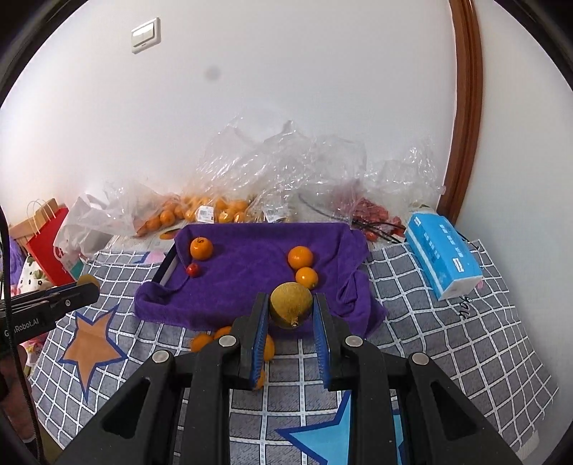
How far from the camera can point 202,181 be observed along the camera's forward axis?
453mm

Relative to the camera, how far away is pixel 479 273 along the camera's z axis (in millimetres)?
254

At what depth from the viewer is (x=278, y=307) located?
0.351 feet

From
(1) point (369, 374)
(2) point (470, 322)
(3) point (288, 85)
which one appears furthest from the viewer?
(3) point (288, 85)

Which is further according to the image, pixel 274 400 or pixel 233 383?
pixel 274 400

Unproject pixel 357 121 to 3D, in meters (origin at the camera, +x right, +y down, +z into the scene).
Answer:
(0.152, -0.281, 0.434)

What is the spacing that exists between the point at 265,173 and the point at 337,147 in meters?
0.178

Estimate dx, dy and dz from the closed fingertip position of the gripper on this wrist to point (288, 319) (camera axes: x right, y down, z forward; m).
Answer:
(-0.002, 0.001, -0.023)

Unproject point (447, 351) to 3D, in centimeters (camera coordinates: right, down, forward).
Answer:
(21.1, 14.6, 21.6)

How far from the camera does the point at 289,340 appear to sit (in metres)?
0.268

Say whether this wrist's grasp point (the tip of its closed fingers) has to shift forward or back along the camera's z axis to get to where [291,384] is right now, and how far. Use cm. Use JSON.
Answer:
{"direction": "forward", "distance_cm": 9.1}

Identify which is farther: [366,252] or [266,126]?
[266,126]

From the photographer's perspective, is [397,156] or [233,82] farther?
[397,156]

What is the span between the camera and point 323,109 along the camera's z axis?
1.388 ft

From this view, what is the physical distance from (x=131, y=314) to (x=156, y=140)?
0.434m

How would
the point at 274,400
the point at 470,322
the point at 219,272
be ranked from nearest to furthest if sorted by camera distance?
the point at 274,400, the point at 470,322, the point at 219,272

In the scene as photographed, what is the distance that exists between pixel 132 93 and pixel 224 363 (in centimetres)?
65.0

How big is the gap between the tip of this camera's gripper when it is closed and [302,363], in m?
0.159

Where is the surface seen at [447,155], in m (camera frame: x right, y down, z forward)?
(0.431, -0.243, 0.461)

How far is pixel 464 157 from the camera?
41.6 centimetres

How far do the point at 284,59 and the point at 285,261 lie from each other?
42.5 centimetres

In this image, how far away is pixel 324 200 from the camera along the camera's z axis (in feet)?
1.326

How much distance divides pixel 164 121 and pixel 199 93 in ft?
0.386

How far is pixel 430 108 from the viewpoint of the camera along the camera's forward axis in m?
0.390

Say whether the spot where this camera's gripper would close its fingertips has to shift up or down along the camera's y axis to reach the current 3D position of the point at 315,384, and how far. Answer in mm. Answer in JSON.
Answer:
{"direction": "down", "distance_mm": 126}

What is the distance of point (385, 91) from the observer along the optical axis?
1.256 feet
